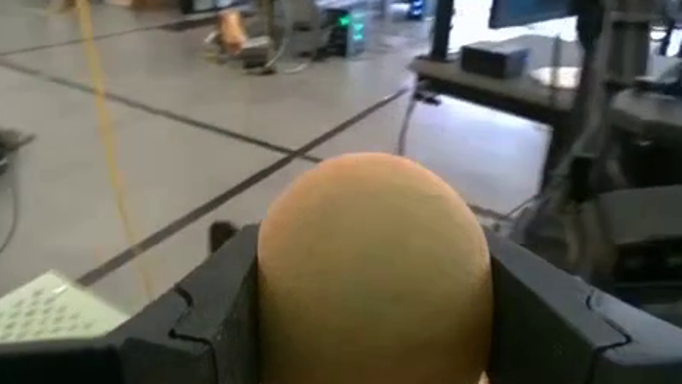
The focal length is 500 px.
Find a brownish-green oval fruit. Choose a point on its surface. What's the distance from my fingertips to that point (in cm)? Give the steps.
Where the fingertips would meet: at (367, 243), depth ≈ 11.0 cm
Brownish-green oval fruit: at (373, 254), depth ≈ 8.0 cm
Ahead = object depth − fingertip depth = 8.0 − 11.0 = -3.0 cm
Right of the fingertips ≈ -0.2 cm
Down from the fingertips ≈ -0.3 cm
Distance = √(ahead² + right² + down²) = √((-3.0)² + (-0.2)² + (-0.3)²) = 3.0 cm
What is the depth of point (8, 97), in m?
3.778
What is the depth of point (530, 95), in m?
0.981
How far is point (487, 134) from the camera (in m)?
3.448
